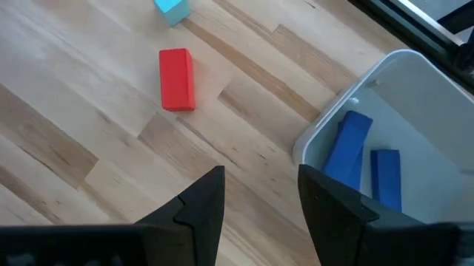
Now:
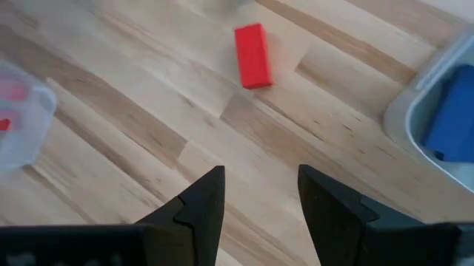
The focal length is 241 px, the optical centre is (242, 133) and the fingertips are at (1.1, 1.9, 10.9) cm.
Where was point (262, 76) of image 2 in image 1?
[185, 100]
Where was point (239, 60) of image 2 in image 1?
[162, 82]
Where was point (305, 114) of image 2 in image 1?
[224, 141]
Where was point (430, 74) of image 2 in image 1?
[326, 116]
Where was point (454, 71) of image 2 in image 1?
[344, 115]
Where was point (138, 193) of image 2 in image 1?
[28, 217]
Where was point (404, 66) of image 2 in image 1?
[312, 106]
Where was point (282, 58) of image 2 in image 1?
[206, 85]
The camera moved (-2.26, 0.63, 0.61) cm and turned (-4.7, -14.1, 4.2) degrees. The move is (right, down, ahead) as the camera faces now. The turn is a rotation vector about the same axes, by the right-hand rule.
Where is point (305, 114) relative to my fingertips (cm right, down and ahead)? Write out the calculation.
Same point in image 1: (224, 141)
Lens distortion: small
Corrected for the turn = (224, 141) rotated by (4.7, 14.1, -4.2) degrees = (284, 120)
Disparity in x = 284 - 305 = -21 px
Pixels from centre = 284 - 242 = 42 px
Depth = (focal length * move right - pixels from centre * move ahead) / disparity = (241 * (-2.26) - 42 * 0.61) / (-21) = (-544.66 - 25.62) / (-21) = -570.28 / (-21) = 27.2 cm
Right of the camera = (x - centre x) * depth / focal length = (305 - 242) * 27.2 / 241 = 7.1 cm
Down from the camera = (y - centre y) * depth / focal length = (114 - 133) * 27.2 / 241 = -2.1 cm
From the fingertips = (right, down, depth) - fingertips = (7.1, -2.1, 27.2) - (1.1, 1.9, 10.9) = (6.0, -4.0, 16.3) cm
Is that point where the fingertips would close? no
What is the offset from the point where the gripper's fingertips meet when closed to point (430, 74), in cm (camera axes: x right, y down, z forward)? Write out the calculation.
Same point in image 1: (326, 116)
Lens distortion: small, but the parallax is too slight for a reliable depth
Depth ≈ 18.9 cm
Right of the camera ≈ 15.0 cm
Down from the camera ≈ -4.7 cm
From the fingertips = (right, down, depth) - fingertips = (15.0, -4.7, 18.9) - (1.1, 1.9, 10.9) = (13.9, -6.6, 8.0) cm
Is that point where the fingertips would close? no
